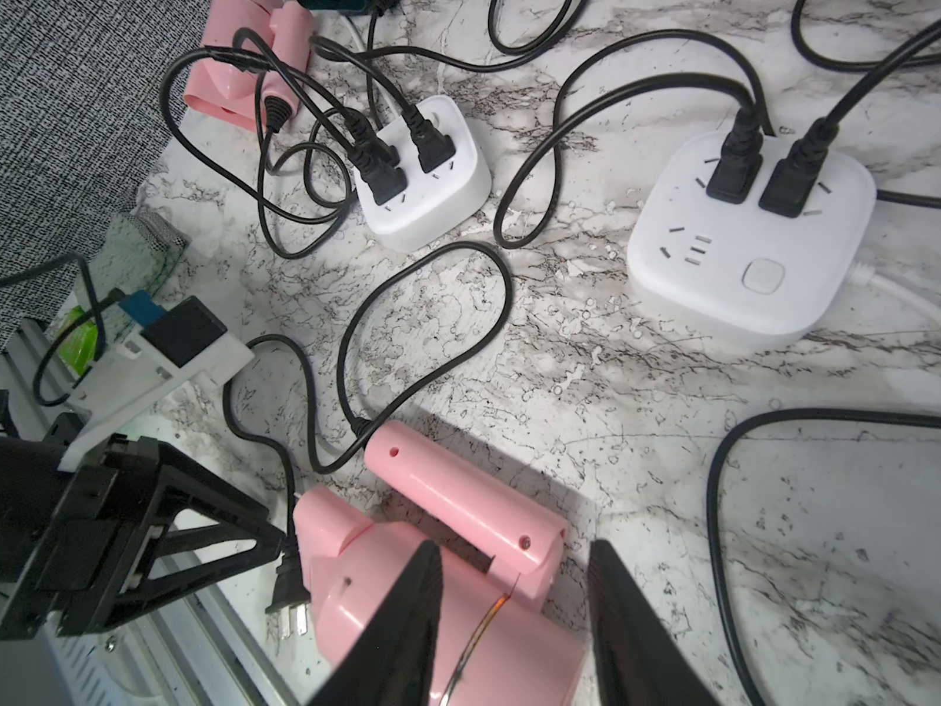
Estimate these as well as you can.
To slide the black plug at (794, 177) to the horizontal centre of the photo, which way should it move, right or left?
left
Suppose you stand behind the camera facing the same way. Which shoulder, left or right, is the black plug closer to?
right
If a sonar at the camera pinged, whose echo would come back first, the white socket block at (445, 195) or the pink blow dryer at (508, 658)?
the pink blow dryer
